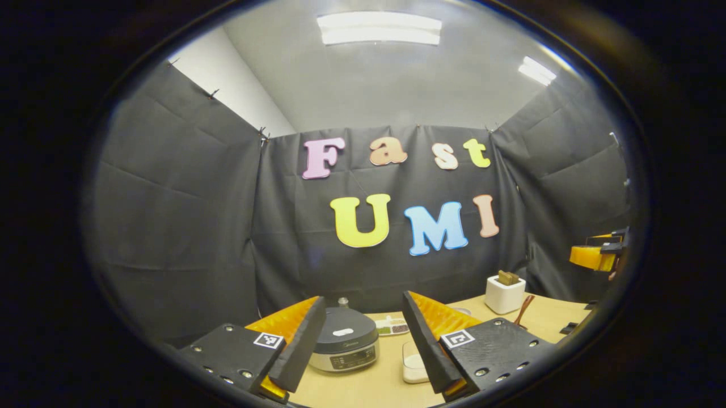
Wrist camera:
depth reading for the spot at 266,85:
177.8 cm
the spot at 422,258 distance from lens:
97.2 cm
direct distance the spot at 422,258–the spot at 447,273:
20.2 cm
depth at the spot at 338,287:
93.7 cm
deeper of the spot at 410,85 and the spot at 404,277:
The spot at 410,85
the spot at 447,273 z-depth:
93.2 cm
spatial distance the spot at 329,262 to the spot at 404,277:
44.3 cm
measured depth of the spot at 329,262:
98.0 cm
